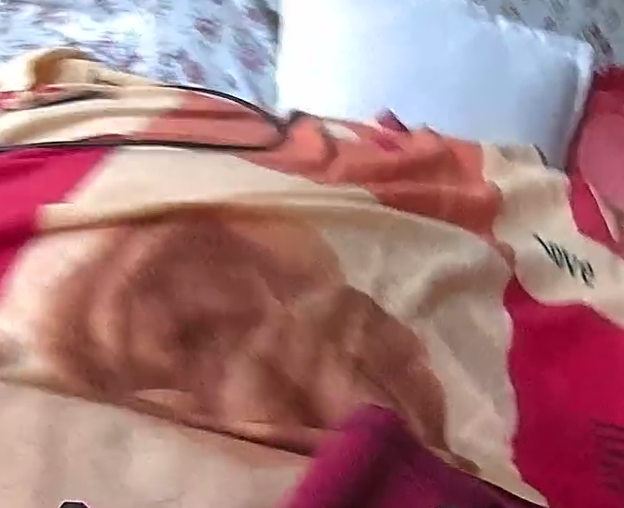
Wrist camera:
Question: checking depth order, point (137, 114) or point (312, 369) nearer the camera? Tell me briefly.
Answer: Looking at point (137, 114) and point (312, 369), what sits nearer the lens is point (312, 369).

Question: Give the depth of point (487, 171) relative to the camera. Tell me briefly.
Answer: The depth of point (487, 171) is 411 mm.

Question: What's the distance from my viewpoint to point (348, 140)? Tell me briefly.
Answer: Relative to the camera, point (348, 140) sits at a depth of 390 mm.

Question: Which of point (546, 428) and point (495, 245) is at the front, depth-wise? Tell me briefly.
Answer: The nearer to the camera, of point (546, 428) and point (495, 245), is point (546, 428).

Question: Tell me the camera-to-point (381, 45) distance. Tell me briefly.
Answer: From the viewpoint of this photo, point (381, 45) is 586 mm away.

